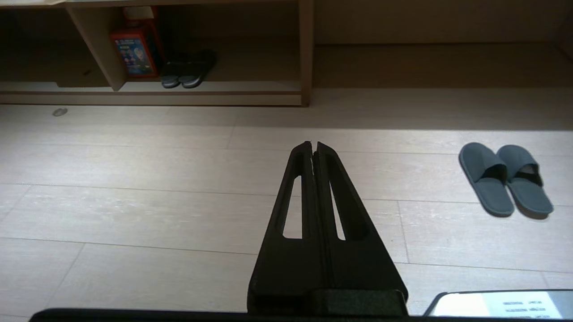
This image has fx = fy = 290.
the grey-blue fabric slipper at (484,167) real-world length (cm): 25.9
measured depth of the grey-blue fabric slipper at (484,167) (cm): 86.6
